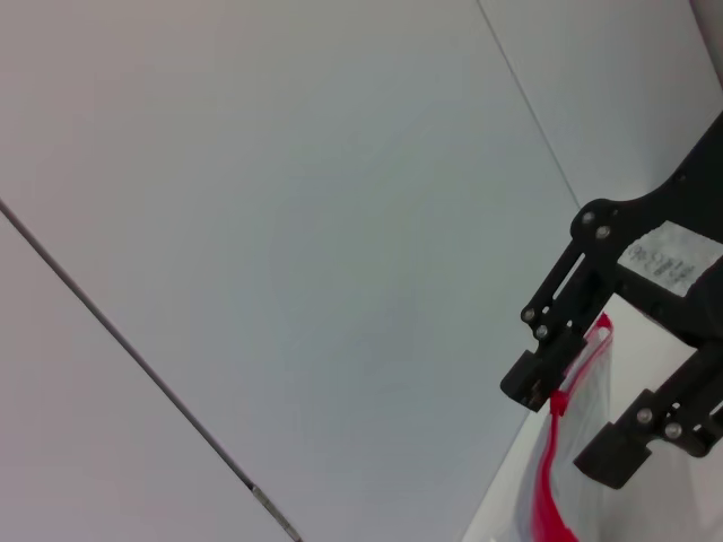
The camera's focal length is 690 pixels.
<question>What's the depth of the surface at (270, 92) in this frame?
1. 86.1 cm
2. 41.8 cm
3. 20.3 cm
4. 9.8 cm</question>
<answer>2.</answer>
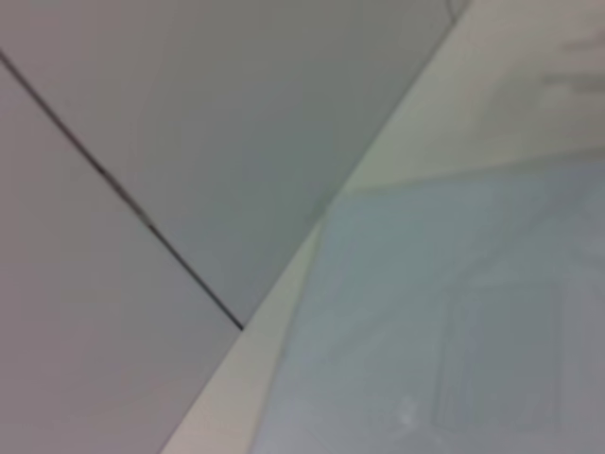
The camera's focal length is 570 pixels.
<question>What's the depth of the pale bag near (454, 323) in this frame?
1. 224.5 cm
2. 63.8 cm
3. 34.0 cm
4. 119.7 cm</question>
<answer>3.</answer>
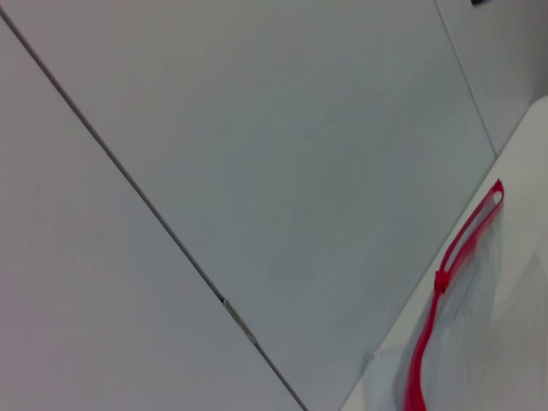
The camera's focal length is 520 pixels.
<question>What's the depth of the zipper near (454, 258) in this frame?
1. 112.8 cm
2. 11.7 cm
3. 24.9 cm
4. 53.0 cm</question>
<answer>4.</answer>
